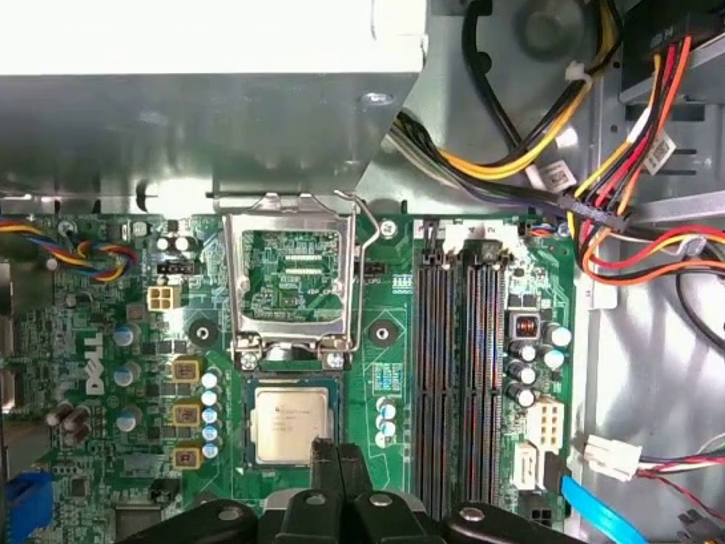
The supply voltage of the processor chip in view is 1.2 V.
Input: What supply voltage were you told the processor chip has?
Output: 1.2 V
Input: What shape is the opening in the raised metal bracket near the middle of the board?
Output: The opening is roughly rectangular.
Input: Before the grasp: does the cpu at pixel (x=290, y=427) fit within a 0.8 inches grip aperture? Yes or no?
Output: No
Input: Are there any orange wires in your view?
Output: Yes, there are orange wires on the right side.
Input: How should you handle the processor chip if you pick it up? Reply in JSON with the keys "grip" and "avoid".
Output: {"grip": "hold it gently by its edges", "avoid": "touching the contacts underneath or pressing hard"}
